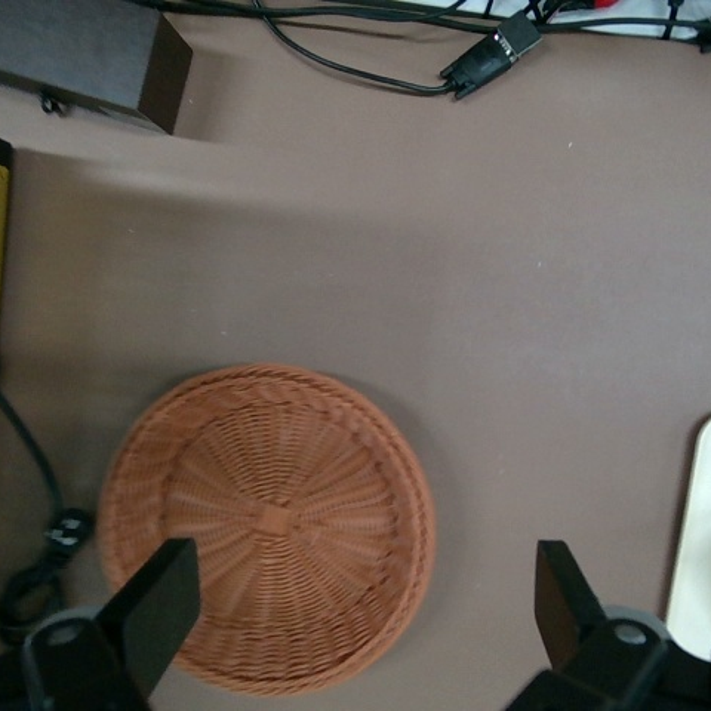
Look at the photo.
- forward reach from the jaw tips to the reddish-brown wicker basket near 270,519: 35.1 centimeters
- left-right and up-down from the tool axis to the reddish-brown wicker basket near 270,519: Left: 12.0 centimeters, down: 15.3 centimeters
